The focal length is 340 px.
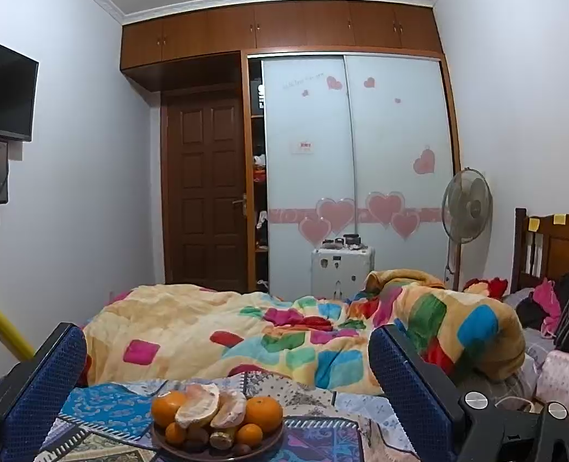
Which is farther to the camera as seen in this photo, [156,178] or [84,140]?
[156,178]

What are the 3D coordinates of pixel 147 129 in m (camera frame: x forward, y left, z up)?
(2.867, 1.242, 0.960)

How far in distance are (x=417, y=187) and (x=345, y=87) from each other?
86.2 cm

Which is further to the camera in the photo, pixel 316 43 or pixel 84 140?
pixel 316 43

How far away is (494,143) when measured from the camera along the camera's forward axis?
1707mm

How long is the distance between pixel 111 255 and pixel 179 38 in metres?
1.762

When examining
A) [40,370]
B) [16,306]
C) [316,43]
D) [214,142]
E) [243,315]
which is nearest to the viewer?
[40,370]

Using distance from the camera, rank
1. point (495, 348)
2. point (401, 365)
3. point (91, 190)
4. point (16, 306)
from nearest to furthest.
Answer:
point (401, 365) → point (495, 348) → point (16, 306) → point (91, 190)

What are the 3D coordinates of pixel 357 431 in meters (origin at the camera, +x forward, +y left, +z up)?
(0.445, -0.124, -0.301)

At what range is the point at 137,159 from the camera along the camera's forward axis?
8.744ft

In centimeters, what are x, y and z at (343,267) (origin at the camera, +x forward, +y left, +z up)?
(195.5, -34.6, -20.8)

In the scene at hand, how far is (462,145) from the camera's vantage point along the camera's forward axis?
2161 millimetres

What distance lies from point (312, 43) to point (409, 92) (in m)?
0.783

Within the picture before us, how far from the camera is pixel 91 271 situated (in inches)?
76.70

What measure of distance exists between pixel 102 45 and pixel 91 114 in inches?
23.34

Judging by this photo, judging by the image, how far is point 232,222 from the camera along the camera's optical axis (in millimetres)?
2940

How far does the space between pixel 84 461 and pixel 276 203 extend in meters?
2.107

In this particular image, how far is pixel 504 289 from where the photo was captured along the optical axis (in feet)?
4.221

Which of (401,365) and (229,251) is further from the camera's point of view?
(229,251)

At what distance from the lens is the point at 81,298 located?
71.48 inches

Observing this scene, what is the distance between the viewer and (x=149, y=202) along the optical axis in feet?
9.572

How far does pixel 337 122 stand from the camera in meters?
2.284

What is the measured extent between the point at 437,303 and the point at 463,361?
0.190m
